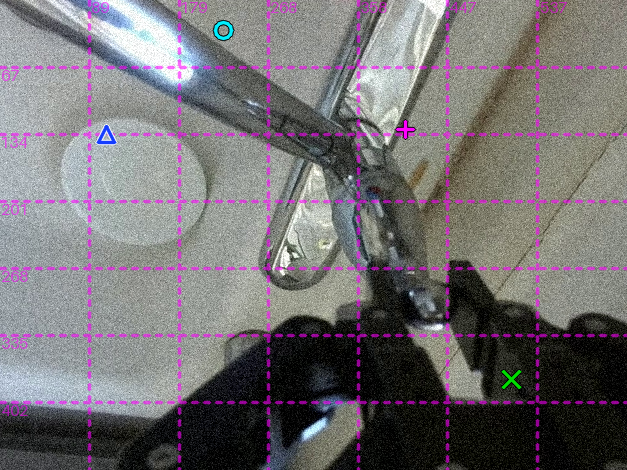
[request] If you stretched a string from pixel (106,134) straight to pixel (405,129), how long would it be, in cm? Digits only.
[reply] 29.8
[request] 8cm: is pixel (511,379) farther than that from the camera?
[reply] yep
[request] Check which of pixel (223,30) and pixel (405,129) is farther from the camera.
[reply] pixel (223,30)
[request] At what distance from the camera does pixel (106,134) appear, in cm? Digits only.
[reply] 46.7
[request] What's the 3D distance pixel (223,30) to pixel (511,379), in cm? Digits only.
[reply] 42.5
